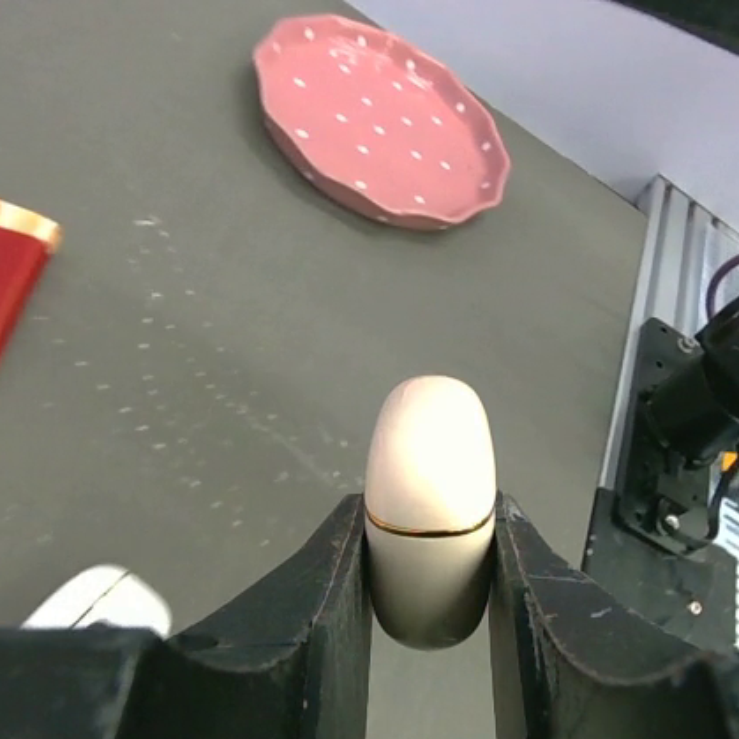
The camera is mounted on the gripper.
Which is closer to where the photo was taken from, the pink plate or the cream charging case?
the cream charging case
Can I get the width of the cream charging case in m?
approximately 0.022 m
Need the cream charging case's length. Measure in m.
approximately 0.049 m
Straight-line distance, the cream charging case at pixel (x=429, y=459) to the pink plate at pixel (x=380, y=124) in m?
approximately 0.453 m
